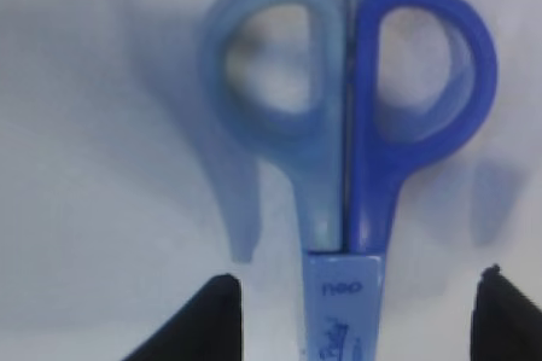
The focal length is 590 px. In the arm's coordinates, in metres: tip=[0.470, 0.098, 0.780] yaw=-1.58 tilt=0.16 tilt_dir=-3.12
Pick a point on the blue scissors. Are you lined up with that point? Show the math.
Blue scissors: pixel (349, 192)
Where the gripper would land: (358, 297)
Offset right in the image ≈ -0.002 m
Offset up in the image ≈ 0.025 m
Image right, in the arm's axes = (cos(yaw), sin(yaw)) = (cos(-1.58), sin(-1.58)) = (-0.009, -1.000)
Image up, in the arm's axes = (-sin(yaw), cos(yaw)) = (1.000, -0.009)
Move = offset right × image right + offset up × image up = -0.002 × (-0.009, -1.000) + 0.025 × (1.000, -0.009) = (0.025, 0.002) m
Goal = tip + move = (0.470, 0.098) + (0.025, 0.002) = (0.495, 0.100) m
Length of the move = √(0.025² + 0.002²) = 0.025 m
Lined up (within 0.02 m)? 0.025 ≥ 0.02, so no
